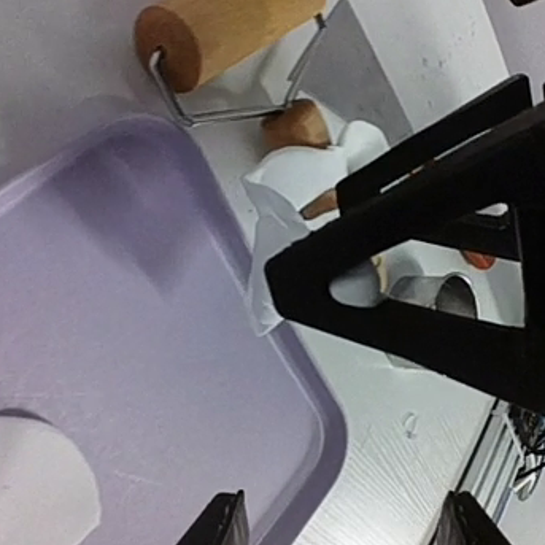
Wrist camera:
<question>Does dragging the purple board at (80,302) rightward take it away from the middle of the image?
A) no
B) yes</question>
<answer>A) no</answer>
<question>Does the left half of the photo contain less or more of the purple board at (80,302) than the right half?
A) more
B) less</question>
<answer>A) more</answer>
<question>Listing them left to right as the camera sees them, which should I name first, the wooden roller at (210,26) or the metal scraper?
A) the wooden roller
B) the metal scraper</question>
<answer>A) the wooden roller</answer>
<question>Seen from the camera, does reaching the metal scraper from its left put the hand between the dough and the metal scraper?
A) yes
B) no</question>
<answer>A) yes</answer>
<question>If a scanner read this picture from top to bottom, which of the dough or the wooden roller would get scanned last?
A) the dough
B) the wooden roller</question>
<answer>A) the dough</answer>
<question>Which horizontal direction in the image must a gripper holding the dough go to deliver it to the wooden roller, left or right?
A) right
B) left</question>
<answer>A) right</answer>
